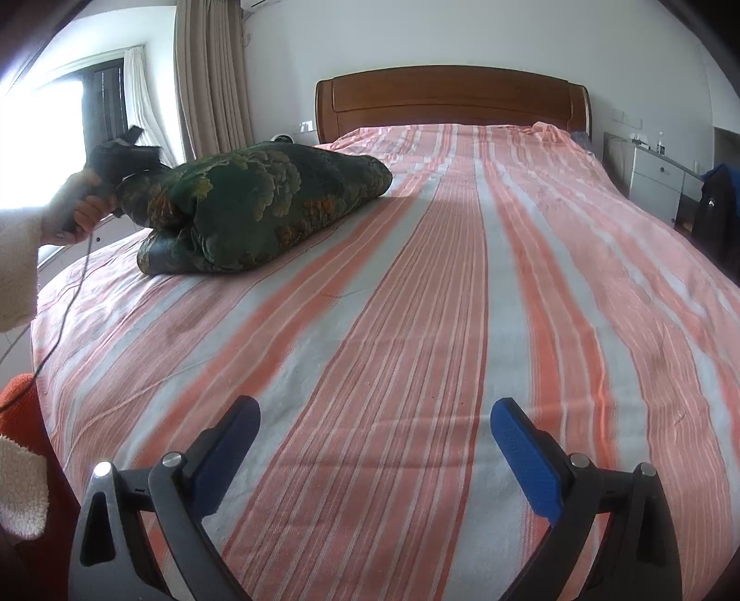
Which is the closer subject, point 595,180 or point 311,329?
point 311,329

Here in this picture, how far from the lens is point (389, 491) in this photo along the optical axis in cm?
10.1

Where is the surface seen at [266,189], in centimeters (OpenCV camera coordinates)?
(-10.8, -12.9, 25.4)

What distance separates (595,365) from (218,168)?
350 millimetres

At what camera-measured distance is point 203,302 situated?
228mm

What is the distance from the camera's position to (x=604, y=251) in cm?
26.1

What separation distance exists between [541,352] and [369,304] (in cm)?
12.1

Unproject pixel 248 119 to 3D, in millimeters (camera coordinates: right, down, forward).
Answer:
(-1063, -1673, 1810)

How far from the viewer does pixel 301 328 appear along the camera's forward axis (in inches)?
7.36

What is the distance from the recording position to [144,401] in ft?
0.451

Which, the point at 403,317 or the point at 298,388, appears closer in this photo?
the point at 298,388

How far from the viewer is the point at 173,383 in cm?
15.1

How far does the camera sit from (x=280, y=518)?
9.1cm

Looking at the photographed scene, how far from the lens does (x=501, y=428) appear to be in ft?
0.313

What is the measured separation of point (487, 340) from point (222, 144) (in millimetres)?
2397

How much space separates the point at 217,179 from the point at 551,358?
31.1 centimetres

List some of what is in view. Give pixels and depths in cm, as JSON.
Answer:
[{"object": "green patterned garment", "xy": [259, 208], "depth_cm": 25.0}, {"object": "bare striped bedspread", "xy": [463, 301], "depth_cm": 19.9}, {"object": "headboard", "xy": [453, 100], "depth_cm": 125.9}]
